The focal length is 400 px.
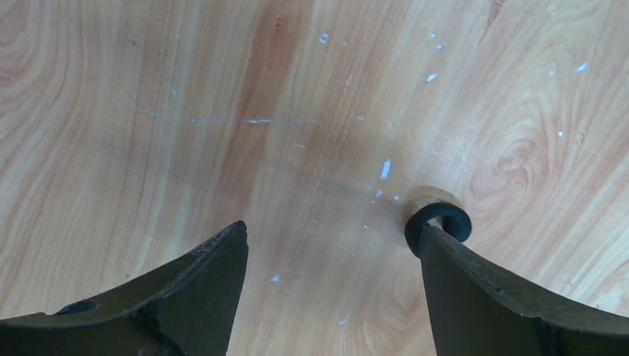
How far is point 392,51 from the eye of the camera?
0.14 meters

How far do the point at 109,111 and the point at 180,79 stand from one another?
0.03 meters

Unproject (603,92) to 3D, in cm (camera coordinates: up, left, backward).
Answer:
(3.2, -10.7, -14.0)

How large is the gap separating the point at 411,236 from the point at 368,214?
0.068 ft

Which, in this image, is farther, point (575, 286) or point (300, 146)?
point (575, 286)

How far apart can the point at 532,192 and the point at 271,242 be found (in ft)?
0.36

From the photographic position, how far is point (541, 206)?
6.31 inches

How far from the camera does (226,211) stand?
0.17 metres

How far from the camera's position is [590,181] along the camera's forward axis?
155mm

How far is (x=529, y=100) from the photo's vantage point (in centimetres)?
14.3

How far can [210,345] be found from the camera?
0.347 ft

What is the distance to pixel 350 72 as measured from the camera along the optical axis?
14.1 cm

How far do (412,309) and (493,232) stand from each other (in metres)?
0.05

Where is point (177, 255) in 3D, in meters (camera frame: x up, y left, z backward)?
(-0.033, 0.059, -0.175)

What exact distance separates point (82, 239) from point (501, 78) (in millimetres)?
179

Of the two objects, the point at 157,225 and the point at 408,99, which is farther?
the point at 157,225

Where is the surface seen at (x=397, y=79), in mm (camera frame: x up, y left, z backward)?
(35, -30, -141)

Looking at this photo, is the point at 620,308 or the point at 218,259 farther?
the point at 620,308

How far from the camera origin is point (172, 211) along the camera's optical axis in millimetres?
166

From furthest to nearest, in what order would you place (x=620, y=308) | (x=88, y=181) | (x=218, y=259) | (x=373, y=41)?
(x=620, y=308), (x=88, y=181), (x=373, y=41), (x=218, y=259)

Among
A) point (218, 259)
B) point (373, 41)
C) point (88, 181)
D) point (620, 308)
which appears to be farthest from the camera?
point (620, 308)

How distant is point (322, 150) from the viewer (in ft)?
0.50

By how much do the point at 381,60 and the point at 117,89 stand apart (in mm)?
94
